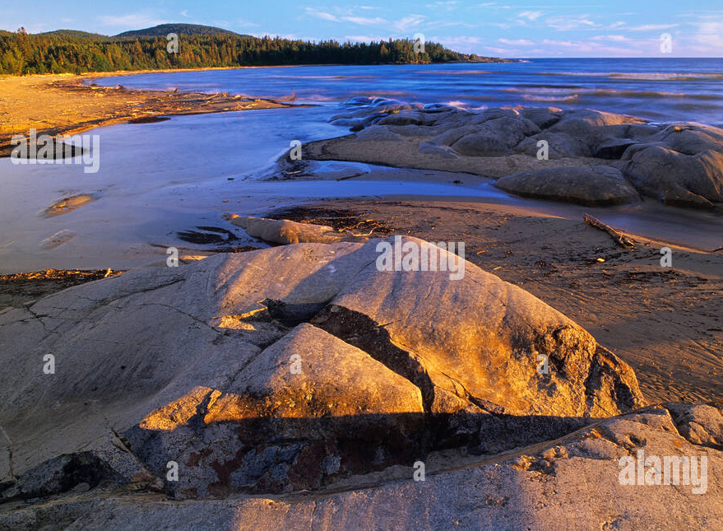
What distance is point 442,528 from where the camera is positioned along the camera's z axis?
221 centimetres

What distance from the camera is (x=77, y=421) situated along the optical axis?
3630mm

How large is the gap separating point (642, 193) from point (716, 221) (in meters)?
2.09

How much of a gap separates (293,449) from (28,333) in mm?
3165

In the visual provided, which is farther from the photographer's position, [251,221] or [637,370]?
[251,221]

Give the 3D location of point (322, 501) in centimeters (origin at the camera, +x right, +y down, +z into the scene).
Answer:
(-19, 119, 248)

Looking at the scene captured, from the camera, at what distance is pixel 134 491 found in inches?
109

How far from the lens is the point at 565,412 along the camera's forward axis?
334 centimetres

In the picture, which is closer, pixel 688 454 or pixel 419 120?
pixel 688 454

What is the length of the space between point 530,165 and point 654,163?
3449 mm

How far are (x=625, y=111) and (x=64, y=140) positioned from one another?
90.1ft

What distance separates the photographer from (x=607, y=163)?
13.7m

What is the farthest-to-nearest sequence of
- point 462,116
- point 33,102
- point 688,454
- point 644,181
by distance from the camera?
point 33,102 → point 462,116 → point 644,181 → point 688,454

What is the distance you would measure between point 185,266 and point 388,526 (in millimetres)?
3843

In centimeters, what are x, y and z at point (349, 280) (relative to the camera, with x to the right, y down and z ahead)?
(-9, 14, 455)

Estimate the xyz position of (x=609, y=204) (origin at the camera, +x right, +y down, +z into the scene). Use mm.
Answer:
(5789, -1422, 11120)

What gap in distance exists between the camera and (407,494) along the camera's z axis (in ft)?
8.07

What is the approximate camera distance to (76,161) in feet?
57.0

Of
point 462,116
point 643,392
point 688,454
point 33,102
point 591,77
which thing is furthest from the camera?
point 591,77

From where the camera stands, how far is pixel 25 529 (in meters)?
2.55

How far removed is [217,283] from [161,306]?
19.5 inches

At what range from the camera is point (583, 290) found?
6313 millimetres

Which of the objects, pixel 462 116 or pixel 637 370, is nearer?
pixel 637 370
